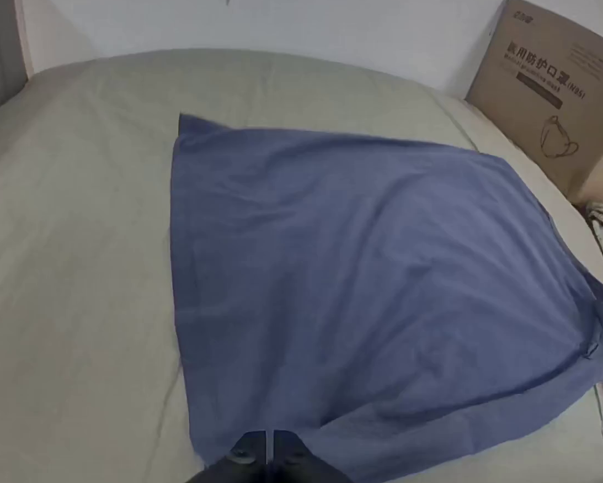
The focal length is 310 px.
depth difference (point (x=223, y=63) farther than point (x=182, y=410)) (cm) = 52
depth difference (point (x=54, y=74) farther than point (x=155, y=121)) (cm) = 18
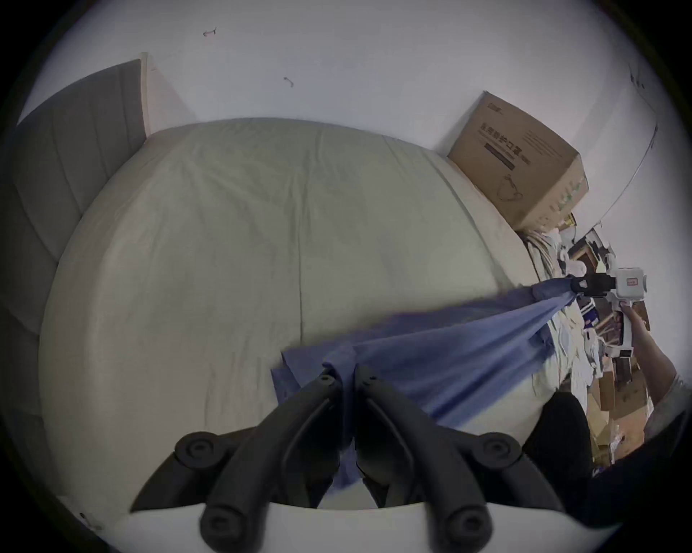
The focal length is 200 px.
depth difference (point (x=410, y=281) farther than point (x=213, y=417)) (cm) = 17
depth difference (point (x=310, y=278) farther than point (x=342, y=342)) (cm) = 4
